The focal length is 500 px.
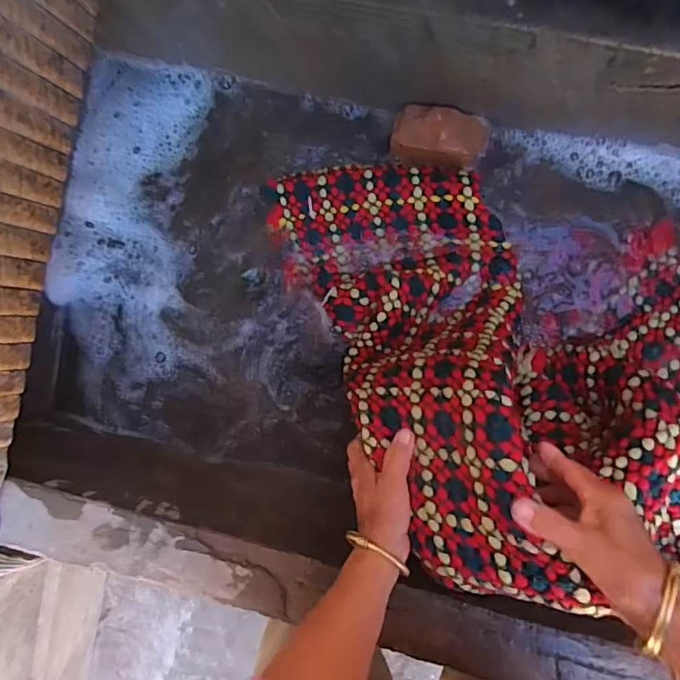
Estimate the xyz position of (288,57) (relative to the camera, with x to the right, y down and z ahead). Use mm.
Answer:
(-58, -315, 560)

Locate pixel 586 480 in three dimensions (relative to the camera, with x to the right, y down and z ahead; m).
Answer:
(0.187, 0.106, 0.380)

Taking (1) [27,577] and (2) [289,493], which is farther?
(1) [27,577]

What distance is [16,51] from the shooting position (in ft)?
1.38

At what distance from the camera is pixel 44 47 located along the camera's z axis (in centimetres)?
44.2

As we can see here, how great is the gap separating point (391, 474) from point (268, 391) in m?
0.24

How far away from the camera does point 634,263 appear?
592mm

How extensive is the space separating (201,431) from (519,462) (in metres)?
0.42

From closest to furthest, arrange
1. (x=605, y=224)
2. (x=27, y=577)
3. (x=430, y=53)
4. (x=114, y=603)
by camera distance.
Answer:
(x=430, y=53) → (x=605, y=224) → (x=27, y=577) → (x=114, y=603)

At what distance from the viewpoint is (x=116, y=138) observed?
63.9cm

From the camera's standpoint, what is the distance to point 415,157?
1.982 ft

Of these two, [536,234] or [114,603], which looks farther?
[114,603]

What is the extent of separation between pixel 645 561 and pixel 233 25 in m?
0.61

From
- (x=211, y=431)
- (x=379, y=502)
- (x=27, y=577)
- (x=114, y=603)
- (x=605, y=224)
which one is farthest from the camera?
(x=114, y=603)

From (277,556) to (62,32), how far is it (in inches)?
21.06

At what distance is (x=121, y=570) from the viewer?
52.2 centimetres

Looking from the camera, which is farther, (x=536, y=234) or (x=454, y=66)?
(x=536, y=234)

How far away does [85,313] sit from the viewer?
653mm

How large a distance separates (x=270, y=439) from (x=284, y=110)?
42.3 centimetres

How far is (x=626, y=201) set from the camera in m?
0.60

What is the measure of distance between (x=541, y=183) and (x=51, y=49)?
53.0 centimetres

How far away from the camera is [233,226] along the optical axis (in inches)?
25.13

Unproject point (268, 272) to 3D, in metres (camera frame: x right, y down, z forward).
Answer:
(-0.092, -0.085, 0.639)
